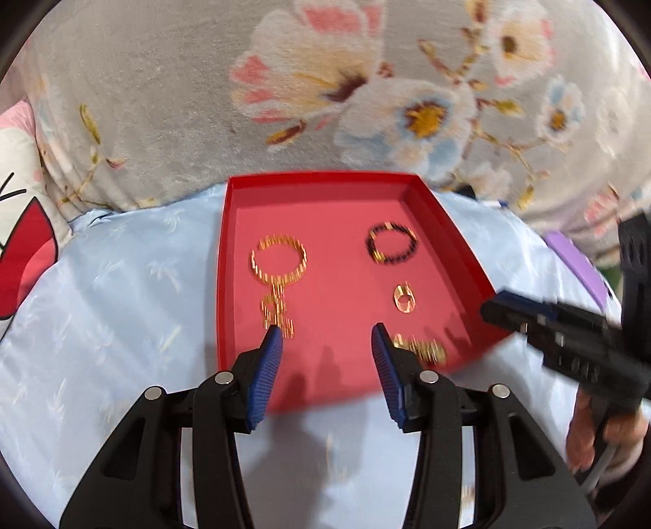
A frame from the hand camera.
What distance separates the point at (207, 232) from the camera, in inches? Answer: 11.0in
From where this photo was taken, how far away is the point at (173, 352), in inches? Answer: 7.0in
depth from camera for the point at (374, 443)
Answer in inches. Answer: 5.9in
Can you tell how far the point at (328, 385) is from the camera, in inches? Answer: 7.2in
